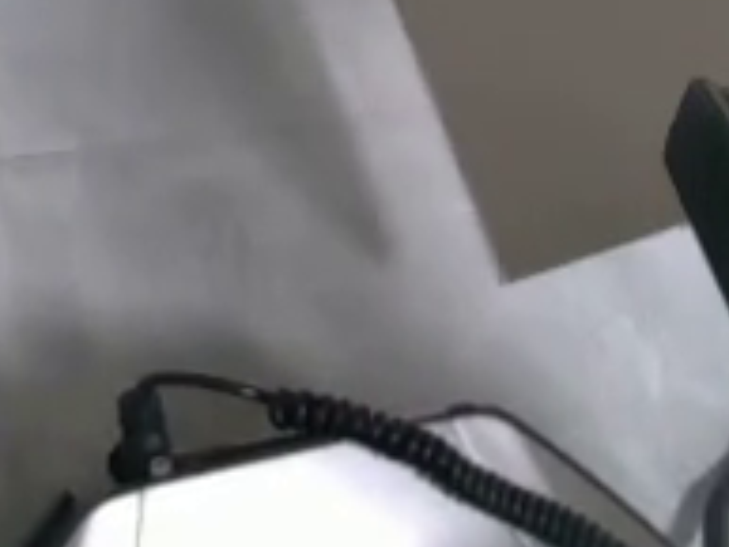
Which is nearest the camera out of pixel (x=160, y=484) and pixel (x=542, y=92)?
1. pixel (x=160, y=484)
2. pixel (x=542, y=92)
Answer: 1
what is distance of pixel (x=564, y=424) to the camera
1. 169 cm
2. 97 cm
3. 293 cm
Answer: 2
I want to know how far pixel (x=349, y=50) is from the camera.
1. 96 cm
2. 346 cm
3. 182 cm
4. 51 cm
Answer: 1
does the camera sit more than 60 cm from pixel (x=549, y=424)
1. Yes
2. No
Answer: 1
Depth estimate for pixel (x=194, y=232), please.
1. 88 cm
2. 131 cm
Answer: 1
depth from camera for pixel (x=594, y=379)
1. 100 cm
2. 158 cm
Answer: 1
